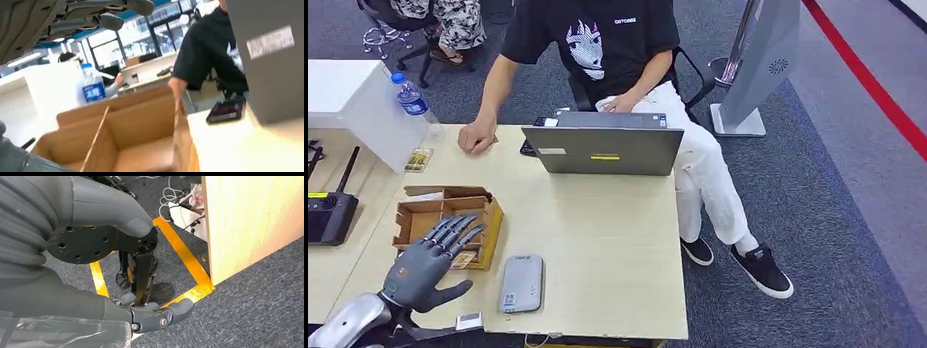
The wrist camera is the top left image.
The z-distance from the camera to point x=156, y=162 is 24.1 cm.
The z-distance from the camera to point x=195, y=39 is 76.0 cm.
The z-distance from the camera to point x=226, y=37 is 73.7 cm.
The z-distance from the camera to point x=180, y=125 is 23.1 cm.
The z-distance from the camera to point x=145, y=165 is 24.4 cm.
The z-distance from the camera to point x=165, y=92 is 27.8 cm.
